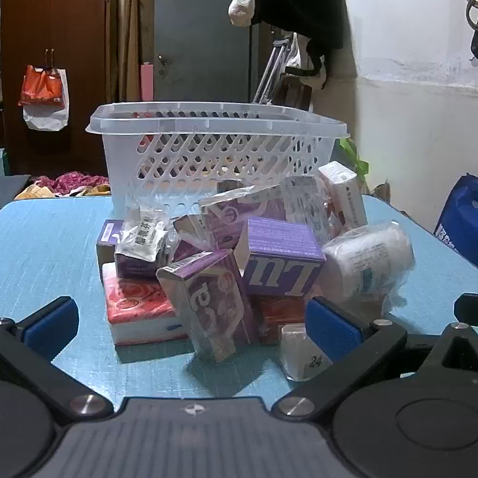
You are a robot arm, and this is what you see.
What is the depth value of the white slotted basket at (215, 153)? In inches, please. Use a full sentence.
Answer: The white slotted basket at (215, 153) is at a depth of 14 inches.
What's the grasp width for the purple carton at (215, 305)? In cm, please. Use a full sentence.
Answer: The purple carton at (215, 305) measures 5 centimeters across.
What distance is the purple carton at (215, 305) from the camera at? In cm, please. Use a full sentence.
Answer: The distance from the camera to the purple carton at (215, 305) is 22 centimeters.
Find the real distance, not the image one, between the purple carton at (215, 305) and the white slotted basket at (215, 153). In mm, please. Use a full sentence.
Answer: The direct distance between the purple carton at (215, 305) and the white slotted basket at (215, 153) works out to 184 millimeters.
